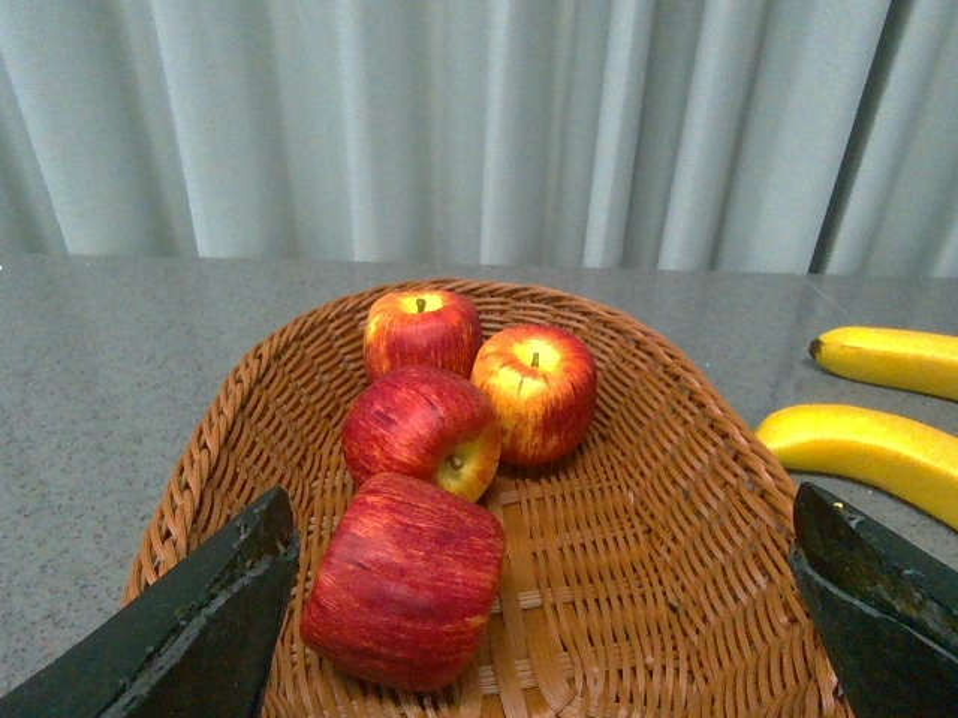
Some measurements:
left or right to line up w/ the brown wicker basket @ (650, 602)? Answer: Right!
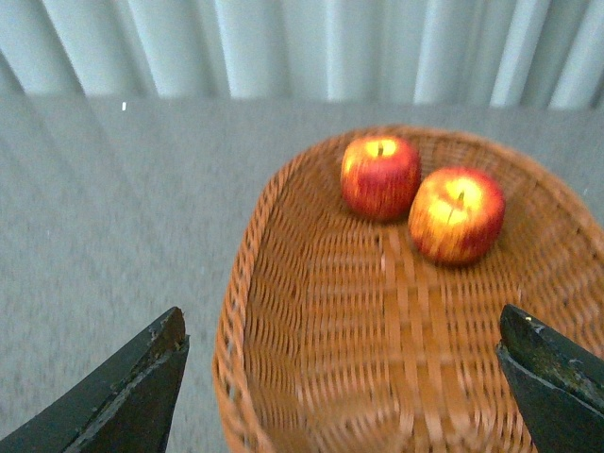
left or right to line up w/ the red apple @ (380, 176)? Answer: Right!
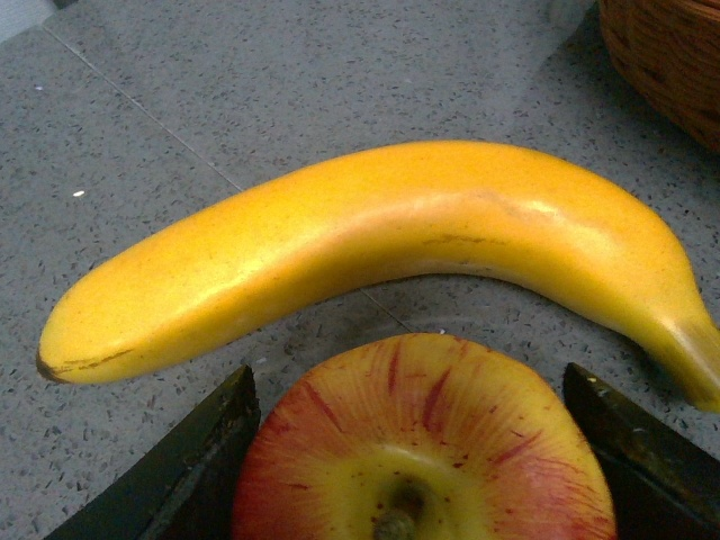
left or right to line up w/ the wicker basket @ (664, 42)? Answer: Right!
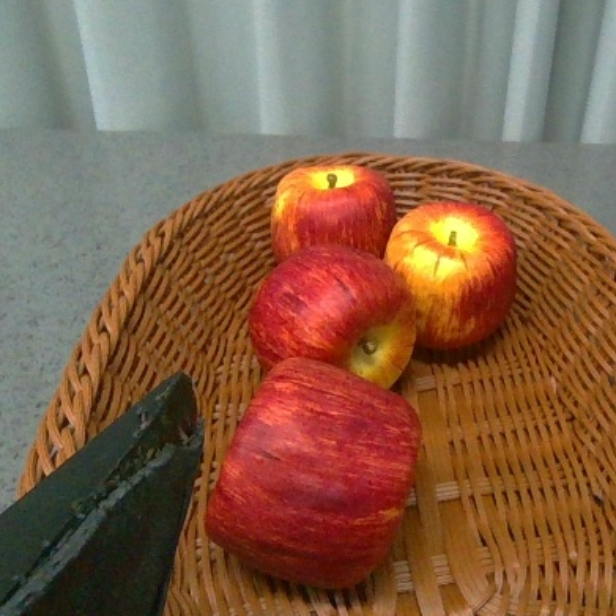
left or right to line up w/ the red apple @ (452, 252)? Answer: Right!
